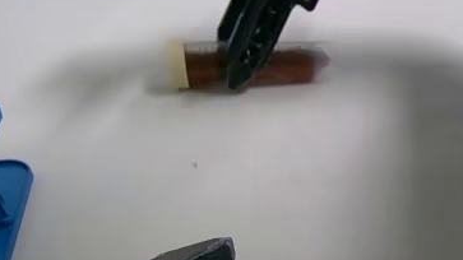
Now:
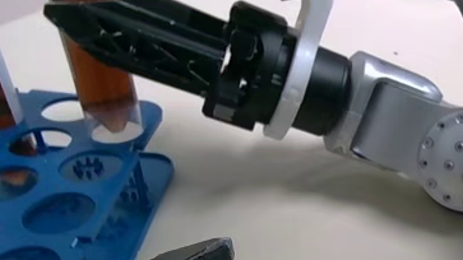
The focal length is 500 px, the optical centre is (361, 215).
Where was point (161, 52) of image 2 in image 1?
moved
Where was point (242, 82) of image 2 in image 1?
moved
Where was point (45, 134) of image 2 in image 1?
out of view
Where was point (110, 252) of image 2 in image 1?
out of view
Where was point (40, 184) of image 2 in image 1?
out of view
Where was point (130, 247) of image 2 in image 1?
out of view
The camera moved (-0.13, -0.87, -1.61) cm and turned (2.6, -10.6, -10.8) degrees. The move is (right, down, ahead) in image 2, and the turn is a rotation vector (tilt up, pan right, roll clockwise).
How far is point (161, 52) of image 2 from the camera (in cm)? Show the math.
Same point in image 1: it moved, so can't triangulate
Estimated depth ≈ 23.7 cm
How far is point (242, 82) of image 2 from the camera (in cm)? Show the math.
Same point in image 1: it moved, so can't triangulate
Estimated depth ≈ 25.6 cm
